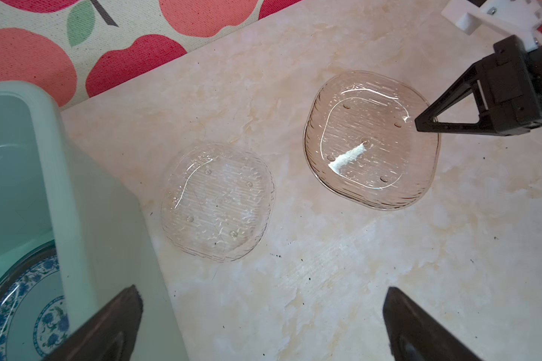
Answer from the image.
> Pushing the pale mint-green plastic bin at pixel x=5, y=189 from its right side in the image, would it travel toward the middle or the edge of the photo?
the edge
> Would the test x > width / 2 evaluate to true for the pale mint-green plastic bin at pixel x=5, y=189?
no
